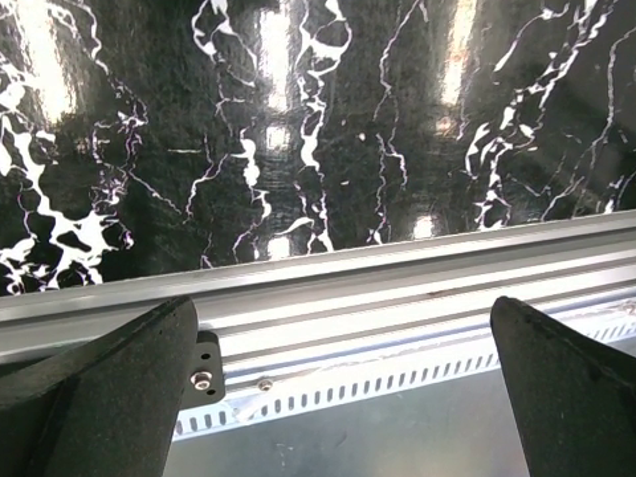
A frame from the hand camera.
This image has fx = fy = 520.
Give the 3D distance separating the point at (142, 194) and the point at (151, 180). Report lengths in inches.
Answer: 0.4
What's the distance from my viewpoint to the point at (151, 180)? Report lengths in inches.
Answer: 10.8
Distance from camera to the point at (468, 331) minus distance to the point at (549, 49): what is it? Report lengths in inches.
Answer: 5.7
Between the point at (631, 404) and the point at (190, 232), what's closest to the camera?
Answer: point at (631, 404)
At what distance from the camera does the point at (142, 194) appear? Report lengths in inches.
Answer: 10.9
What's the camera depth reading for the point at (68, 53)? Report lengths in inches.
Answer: 9.0
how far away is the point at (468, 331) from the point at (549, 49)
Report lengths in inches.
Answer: 9.3
